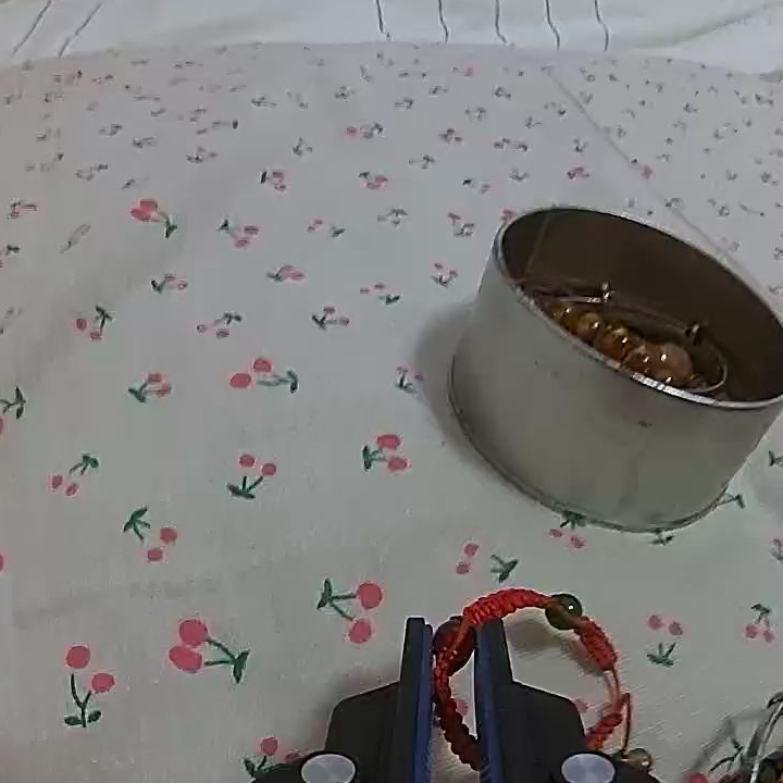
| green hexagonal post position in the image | can't see any green hexagonal post |
| round metal tin visible | YES |
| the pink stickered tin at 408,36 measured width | no pink stickered tin in this image |
